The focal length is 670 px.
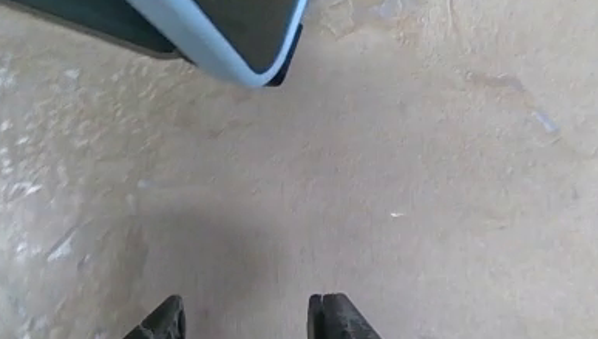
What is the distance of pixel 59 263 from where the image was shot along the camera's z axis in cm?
16.0

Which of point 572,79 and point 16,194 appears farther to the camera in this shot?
point 572,79

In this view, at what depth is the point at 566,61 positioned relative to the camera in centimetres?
19.7

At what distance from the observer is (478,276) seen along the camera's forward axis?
18.8cm

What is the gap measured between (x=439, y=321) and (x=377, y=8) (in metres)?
0.088

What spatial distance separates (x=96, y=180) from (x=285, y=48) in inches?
2.26

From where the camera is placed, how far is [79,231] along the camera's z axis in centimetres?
16.2

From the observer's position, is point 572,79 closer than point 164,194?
No

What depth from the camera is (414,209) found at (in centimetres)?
18.4

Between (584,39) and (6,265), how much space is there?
6.76 inches

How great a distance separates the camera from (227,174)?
6.74 inches

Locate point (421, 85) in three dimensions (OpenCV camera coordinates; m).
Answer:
(0.034, -0.023, 0.185)

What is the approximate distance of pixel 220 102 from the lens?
171mm

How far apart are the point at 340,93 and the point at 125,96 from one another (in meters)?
0.056

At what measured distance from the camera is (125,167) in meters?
0.165

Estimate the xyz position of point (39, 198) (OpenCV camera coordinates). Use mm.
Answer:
(-63, 7, 160)

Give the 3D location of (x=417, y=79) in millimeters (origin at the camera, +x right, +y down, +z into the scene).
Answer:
(33, -25, 185)

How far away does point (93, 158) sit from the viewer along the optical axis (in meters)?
0.163

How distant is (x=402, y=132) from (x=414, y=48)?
0.023 meters

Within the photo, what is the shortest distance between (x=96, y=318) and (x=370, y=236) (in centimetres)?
7.4

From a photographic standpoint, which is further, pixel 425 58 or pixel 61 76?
pixel 425 58
